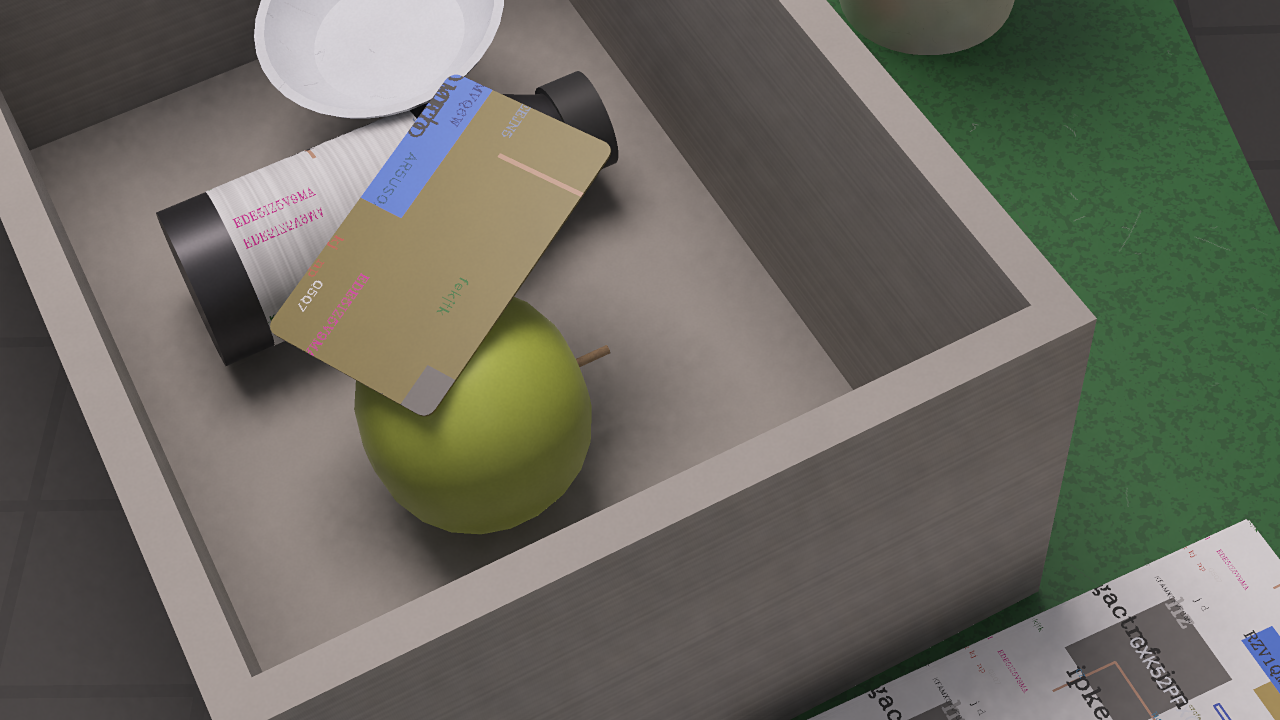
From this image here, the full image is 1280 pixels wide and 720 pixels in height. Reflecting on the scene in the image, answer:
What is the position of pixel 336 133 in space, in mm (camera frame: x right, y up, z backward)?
(-97, 72, -616)

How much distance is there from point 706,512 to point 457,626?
0.06 metres

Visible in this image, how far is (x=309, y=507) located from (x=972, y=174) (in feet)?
0.69

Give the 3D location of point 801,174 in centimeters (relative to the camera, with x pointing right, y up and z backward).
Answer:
(4.3, 4.9, -51.0)

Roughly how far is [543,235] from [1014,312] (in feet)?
0.42

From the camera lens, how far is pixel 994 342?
409 millimetres

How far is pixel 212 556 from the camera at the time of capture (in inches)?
20.76

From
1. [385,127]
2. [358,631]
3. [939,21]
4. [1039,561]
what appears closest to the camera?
[358,631]

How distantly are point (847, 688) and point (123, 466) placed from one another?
0.20 m

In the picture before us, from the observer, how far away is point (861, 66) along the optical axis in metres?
0.46

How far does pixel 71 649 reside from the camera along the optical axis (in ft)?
1.70

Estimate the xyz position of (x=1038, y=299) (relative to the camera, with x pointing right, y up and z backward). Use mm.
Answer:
(86, 13, -415)

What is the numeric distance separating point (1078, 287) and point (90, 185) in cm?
30.8

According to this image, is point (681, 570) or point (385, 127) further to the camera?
point (385, 127)

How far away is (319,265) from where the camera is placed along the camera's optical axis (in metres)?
0.50

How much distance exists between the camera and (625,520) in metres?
0.39

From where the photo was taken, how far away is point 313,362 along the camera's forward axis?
564 millimetres

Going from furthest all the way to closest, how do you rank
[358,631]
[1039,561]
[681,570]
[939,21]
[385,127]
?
[939,21]
[385,127]
[1039,561]
[681,570]
[358,631]

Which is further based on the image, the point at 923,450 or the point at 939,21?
the point at 939,21

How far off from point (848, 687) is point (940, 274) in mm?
113

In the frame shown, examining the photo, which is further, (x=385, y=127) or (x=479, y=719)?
(x=385, y=127)

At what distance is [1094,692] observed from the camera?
0.47m

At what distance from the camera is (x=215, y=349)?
56.9 centimetres
